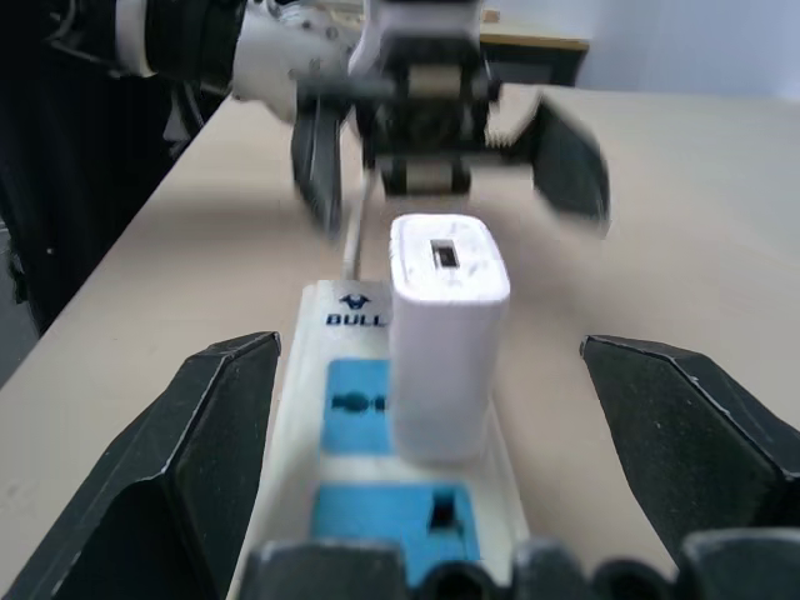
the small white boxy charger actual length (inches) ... 2.4
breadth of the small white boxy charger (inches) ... 0.9
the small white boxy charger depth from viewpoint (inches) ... 4.0
